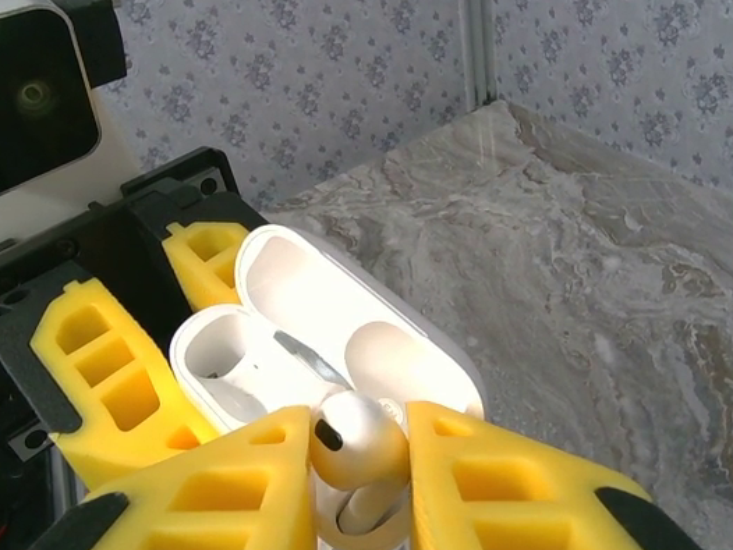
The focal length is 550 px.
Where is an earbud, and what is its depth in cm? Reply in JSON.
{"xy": [357, 444], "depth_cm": 8.4}
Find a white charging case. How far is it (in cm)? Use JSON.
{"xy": [301, 287], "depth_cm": 10.9}
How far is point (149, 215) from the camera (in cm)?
14.7
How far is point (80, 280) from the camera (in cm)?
13.4
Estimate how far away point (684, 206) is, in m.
0.593
